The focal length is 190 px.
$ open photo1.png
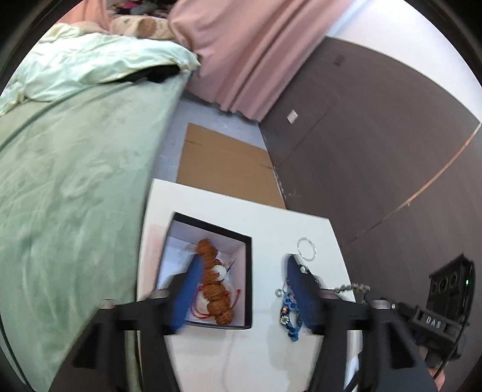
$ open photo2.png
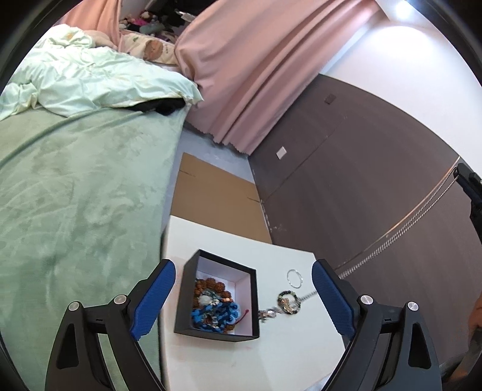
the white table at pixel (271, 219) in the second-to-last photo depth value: 36 cm
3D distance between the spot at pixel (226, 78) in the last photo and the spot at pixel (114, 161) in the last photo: 129 cm
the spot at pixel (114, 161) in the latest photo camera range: 32 cm
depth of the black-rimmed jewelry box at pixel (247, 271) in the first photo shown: 21 cm
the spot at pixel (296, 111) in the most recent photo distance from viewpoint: 143 cm
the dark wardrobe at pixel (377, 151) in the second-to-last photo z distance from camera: 65 cm
